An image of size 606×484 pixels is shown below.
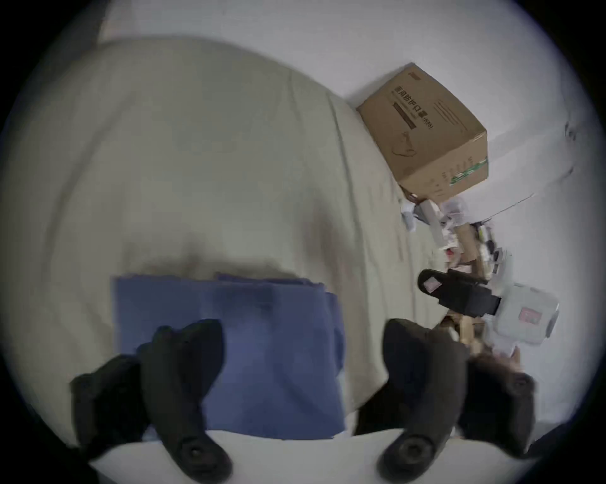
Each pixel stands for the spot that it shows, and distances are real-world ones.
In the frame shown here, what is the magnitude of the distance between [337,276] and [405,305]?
9.68 inches

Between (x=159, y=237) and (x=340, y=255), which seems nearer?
(x=159, y=237)

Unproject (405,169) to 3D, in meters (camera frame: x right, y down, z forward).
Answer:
(0.454, -0.328, 0.675)

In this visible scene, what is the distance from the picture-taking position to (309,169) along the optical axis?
1.069 ft

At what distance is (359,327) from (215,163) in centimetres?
32.8

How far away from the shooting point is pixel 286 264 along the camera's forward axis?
0.749 ft

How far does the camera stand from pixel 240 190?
0.734 ft

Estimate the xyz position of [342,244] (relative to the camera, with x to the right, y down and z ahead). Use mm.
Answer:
(69, 3, 306)

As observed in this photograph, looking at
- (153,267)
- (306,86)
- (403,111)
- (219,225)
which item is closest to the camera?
(153,267)

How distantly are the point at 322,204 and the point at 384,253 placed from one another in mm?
193

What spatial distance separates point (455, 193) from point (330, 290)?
1.112 m

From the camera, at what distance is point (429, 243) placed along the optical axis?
69.6 centimetres

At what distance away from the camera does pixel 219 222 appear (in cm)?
19.3

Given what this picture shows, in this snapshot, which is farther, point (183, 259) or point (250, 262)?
point (250, 262)

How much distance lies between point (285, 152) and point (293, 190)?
0.288 feet

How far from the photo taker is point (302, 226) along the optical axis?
26.7cm

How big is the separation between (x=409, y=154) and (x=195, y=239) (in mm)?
860

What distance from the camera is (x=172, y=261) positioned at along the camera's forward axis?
14.9 cm

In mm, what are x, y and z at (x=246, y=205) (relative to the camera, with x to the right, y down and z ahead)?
(-74, -48, 221)

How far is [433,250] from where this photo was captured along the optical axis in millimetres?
706

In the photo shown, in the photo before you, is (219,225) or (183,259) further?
(219,225)

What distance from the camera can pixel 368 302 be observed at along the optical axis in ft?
0.969

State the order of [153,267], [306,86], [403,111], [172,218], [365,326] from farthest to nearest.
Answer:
[403,111] > [306,86] > [365,326] > [172,218] > [153,267]
